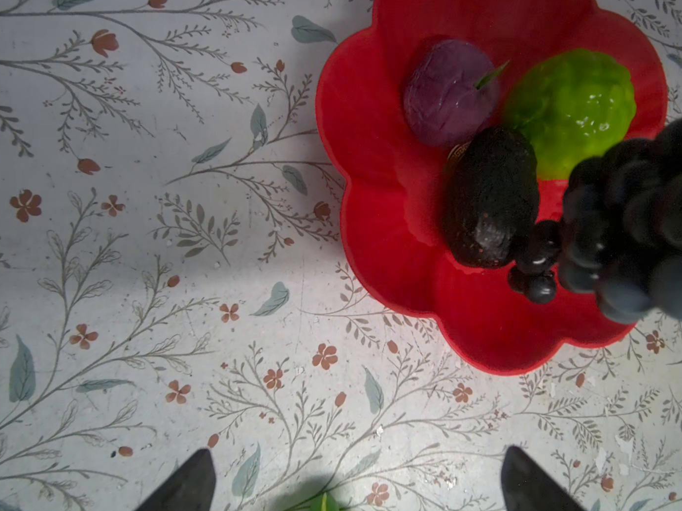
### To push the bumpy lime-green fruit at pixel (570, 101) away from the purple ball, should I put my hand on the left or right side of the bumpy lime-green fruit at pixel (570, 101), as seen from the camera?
left

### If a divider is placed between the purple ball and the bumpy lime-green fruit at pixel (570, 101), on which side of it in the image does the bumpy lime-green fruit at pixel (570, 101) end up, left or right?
right

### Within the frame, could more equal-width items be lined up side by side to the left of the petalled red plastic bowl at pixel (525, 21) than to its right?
yes

